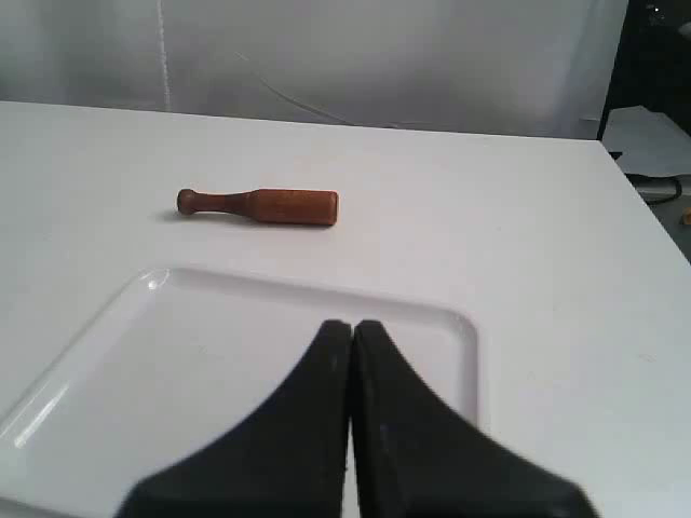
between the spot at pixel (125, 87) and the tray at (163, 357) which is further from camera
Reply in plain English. The spot at pixel (125, 87) sits farther back.
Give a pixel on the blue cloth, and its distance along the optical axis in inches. I don't see a blue cloth.
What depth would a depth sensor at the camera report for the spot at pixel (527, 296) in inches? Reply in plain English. It's roughly 16.6 in from the lens.
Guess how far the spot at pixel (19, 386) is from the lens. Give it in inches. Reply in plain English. Its depth is about 12.9 in.
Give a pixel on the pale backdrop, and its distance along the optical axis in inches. (378, 55), 28.3 in
